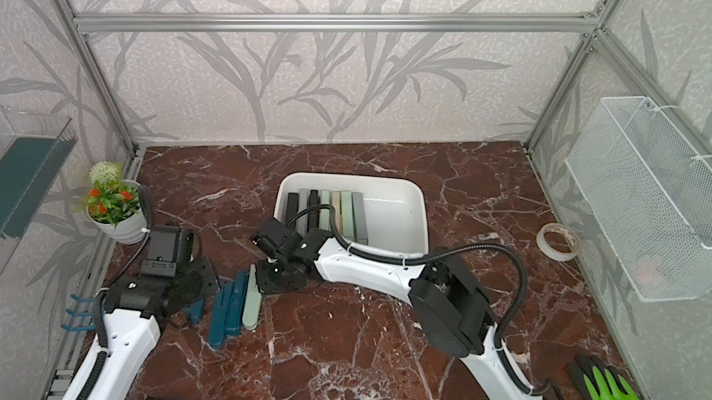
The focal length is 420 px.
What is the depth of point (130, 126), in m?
1.20
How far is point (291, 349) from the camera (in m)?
0.86
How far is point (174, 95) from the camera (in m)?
1.14
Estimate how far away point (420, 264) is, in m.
0.57
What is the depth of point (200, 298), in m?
0.72
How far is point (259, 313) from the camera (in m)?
0.90
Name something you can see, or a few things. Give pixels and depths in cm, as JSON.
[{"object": "white wire mesh basket", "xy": [689, 242], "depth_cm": 61.8}, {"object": "dark teal folded pliers", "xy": [225, 298], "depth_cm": 91.2}]
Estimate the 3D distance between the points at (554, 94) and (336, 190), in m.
0.64
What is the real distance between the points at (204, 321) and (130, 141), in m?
0.62
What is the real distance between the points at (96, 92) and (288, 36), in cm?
51.4
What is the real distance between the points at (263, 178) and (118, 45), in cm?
48.2
